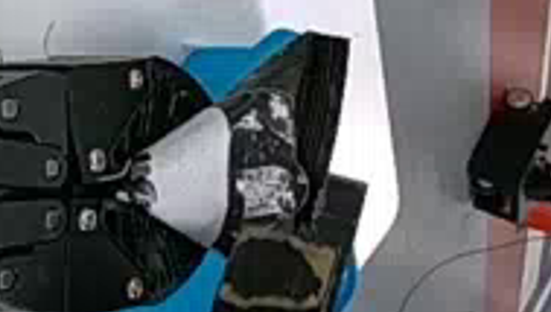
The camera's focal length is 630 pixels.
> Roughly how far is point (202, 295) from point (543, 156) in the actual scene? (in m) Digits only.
3.087
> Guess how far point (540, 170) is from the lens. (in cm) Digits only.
321.6
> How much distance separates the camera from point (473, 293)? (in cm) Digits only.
439.7
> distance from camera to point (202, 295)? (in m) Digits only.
0.554
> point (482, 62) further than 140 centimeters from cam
Yes
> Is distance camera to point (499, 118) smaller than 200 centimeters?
No
